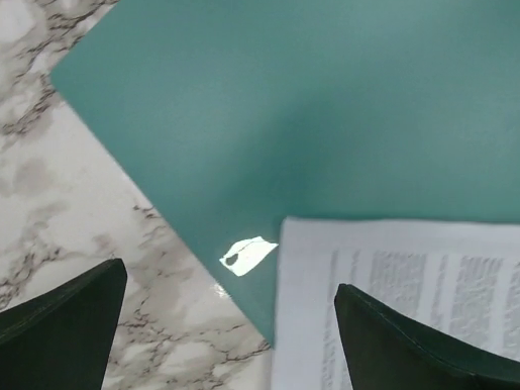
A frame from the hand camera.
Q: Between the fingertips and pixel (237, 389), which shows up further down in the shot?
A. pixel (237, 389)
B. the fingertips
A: A
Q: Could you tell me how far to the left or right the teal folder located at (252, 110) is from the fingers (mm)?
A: 13 mm to the right
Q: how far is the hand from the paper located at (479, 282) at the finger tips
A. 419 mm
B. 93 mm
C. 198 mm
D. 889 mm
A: C
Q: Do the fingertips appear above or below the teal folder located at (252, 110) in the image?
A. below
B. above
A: A
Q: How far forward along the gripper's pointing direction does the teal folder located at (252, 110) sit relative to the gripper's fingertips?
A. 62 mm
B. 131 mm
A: B
